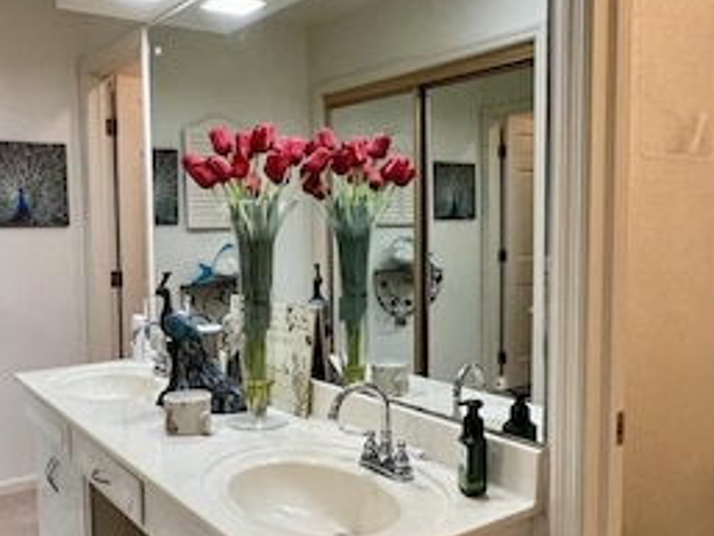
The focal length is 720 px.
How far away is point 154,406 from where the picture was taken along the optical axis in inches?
91.0

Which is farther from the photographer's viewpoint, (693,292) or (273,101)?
(273,101)

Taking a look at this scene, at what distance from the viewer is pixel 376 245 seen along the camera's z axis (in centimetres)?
209

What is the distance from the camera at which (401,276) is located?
208 centimetres

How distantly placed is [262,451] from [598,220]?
0.99 meters

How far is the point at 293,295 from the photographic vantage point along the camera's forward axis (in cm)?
237

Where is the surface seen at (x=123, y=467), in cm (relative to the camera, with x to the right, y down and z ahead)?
(-61, 52, 182)

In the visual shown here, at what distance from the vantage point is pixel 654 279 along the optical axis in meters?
1.94

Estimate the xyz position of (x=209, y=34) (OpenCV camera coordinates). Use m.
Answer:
(-0.57, -0.88, 2.69)

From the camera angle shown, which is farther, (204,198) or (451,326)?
(204,198)

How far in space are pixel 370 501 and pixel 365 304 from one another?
650mm

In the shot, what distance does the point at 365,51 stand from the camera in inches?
84.9

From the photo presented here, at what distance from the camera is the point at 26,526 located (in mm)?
3231

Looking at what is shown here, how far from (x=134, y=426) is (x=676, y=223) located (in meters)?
1.62

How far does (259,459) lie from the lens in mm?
1775

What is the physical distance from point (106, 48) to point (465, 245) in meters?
2.37

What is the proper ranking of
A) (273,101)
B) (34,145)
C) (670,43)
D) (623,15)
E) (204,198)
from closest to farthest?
(623,15) → (670,43) → (273,101) → (204,198) → (34,145)

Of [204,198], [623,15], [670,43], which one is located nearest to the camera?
[623,15]

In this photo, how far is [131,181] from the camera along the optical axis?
377cm

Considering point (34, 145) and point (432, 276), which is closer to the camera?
point (432, 276)

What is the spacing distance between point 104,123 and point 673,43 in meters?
2.82

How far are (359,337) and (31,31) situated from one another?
2.61m

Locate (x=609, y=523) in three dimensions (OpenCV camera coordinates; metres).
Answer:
(0.52, 0.53, 1.52)
